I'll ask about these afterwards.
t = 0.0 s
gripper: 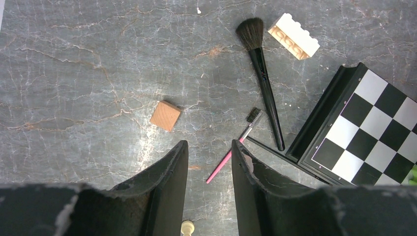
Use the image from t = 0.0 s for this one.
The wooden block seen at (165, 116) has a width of 3.1cm.
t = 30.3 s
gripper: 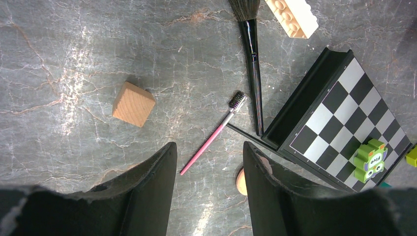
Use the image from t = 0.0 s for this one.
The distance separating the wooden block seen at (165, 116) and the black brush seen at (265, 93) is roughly 14.1cm.
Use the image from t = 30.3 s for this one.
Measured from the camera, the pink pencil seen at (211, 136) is 27.4cm away.
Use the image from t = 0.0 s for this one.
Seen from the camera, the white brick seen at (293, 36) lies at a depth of 26.9cm.
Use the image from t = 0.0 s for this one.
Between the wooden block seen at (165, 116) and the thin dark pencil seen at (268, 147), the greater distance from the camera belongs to the thin dark pencil.
